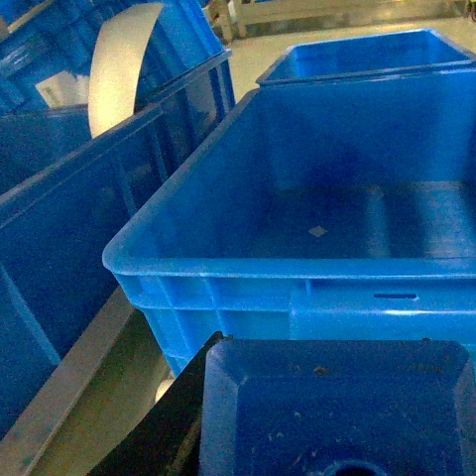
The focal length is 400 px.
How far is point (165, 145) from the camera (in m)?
0.595
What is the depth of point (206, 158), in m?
0.355
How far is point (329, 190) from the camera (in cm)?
60.4
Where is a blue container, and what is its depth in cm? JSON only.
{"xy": [419, 50], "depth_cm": 85.4}
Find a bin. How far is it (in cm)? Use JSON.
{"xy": [416, 205], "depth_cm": 54.1}
